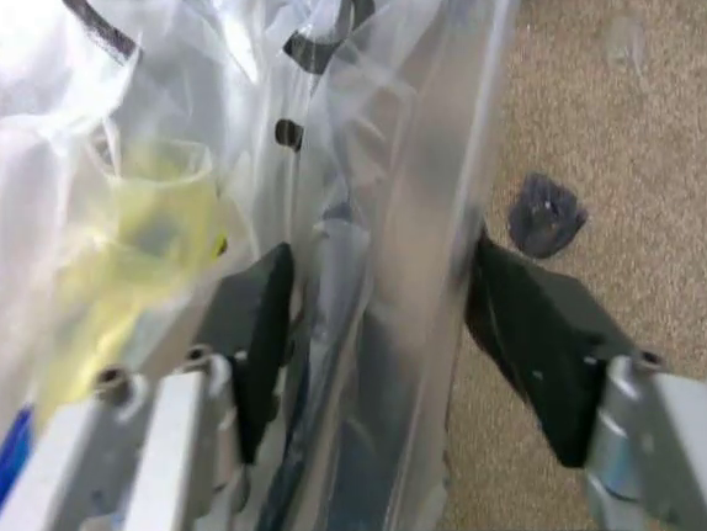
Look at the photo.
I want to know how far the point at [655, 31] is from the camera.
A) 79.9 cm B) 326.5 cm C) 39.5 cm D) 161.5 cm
C
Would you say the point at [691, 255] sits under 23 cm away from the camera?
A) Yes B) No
B
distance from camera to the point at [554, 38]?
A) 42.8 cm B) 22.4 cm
A
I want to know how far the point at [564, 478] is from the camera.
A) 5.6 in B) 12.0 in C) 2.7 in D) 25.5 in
B
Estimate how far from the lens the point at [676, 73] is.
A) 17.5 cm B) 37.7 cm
B
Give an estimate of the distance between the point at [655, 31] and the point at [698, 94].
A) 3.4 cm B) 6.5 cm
B
